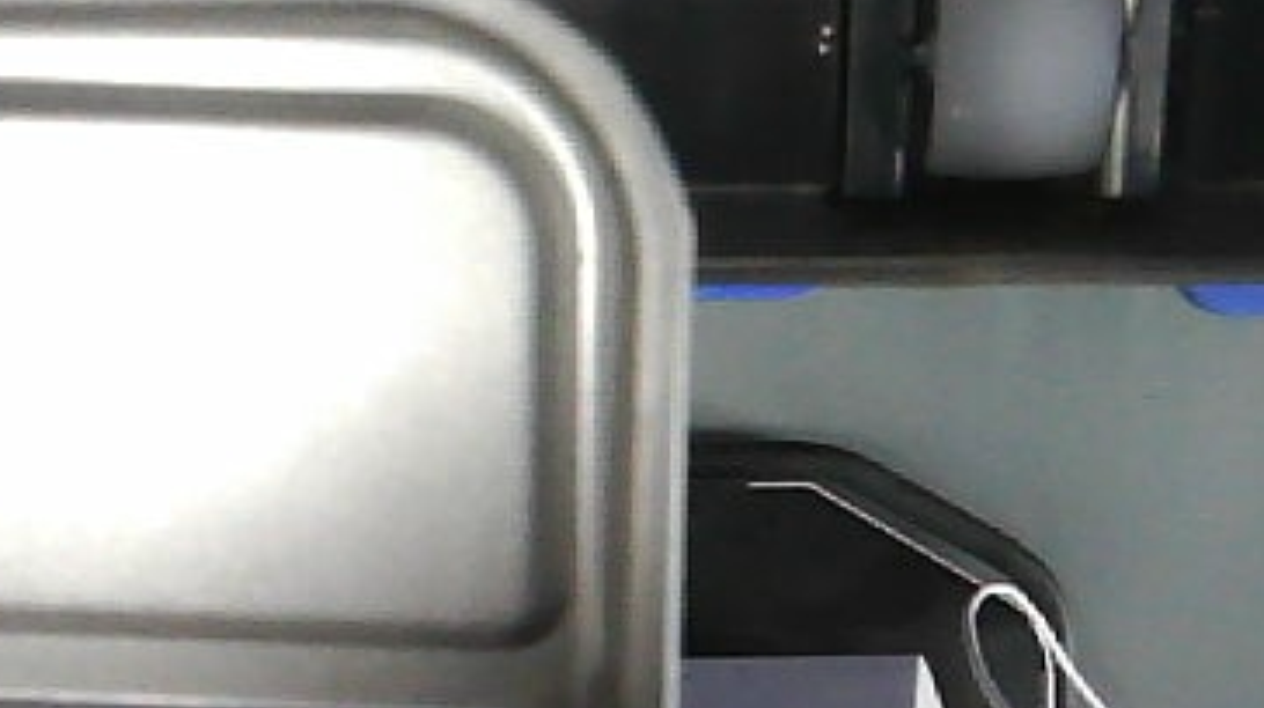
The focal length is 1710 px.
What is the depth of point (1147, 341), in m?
0.897
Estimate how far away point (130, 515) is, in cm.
12.5
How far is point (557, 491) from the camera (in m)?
0.122
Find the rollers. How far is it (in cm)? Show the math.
Pixel: (1033, 1)
Edge pixels: (928, 53), (1119, 53)
Span in the image = 1119 - 928 = 191 px
True span: about 2.4 cm
Distance from the camera = focal length * true span / span in the image = 1710 * 2.4 / 191 = 21.5 cm
